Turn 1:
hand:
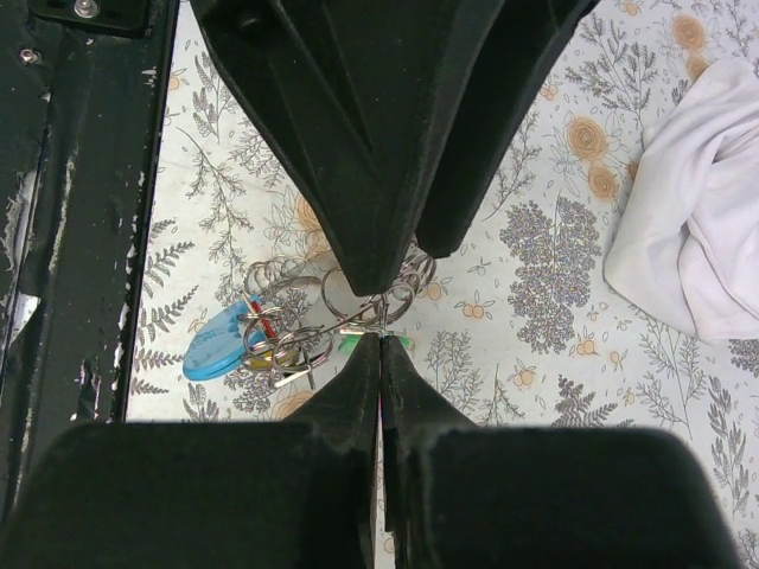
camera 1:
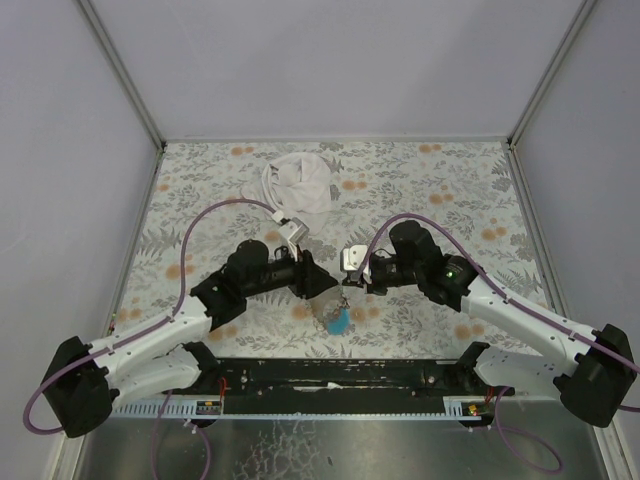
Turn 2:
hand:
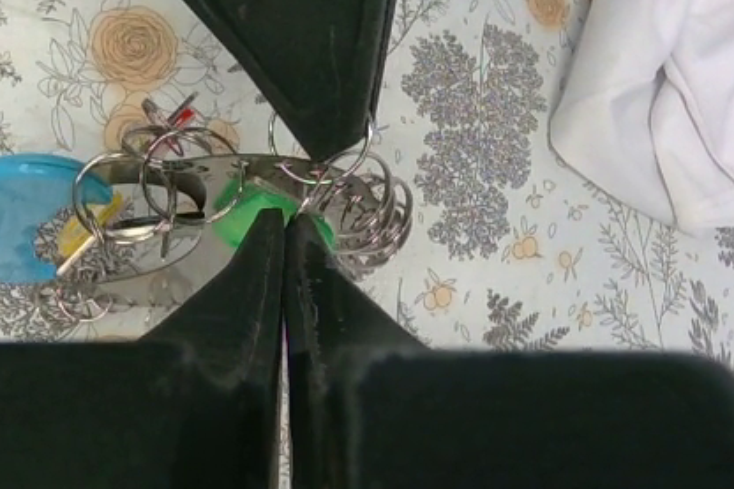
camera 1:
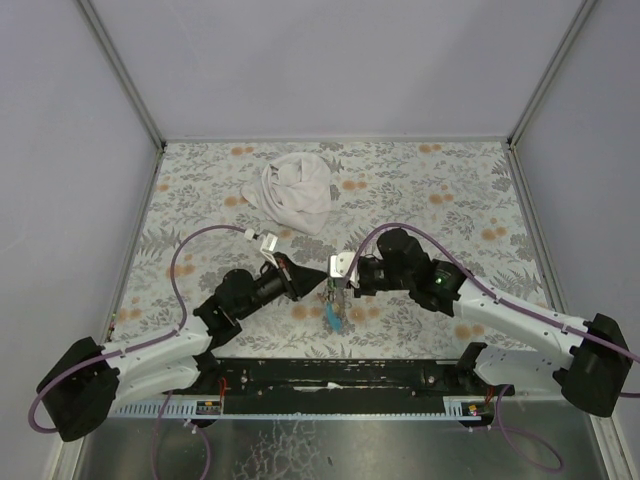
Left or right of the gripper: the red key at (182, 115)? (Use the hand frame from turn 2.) left
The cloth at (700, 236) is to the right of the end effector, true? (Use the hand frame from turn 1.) yes
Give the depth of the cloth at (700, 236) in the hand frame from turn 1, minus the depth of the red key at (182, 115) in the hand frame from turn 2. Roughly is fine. 7 cm
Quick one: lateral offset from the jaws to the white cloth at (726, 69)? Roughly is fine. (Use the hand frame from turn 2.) 25 cm right
